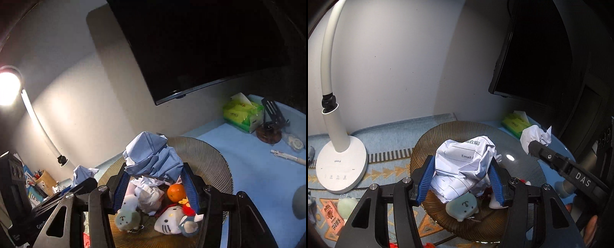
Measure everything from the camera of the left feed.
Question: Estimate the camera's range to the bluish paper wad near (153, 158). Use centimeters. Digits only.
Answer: 10.4

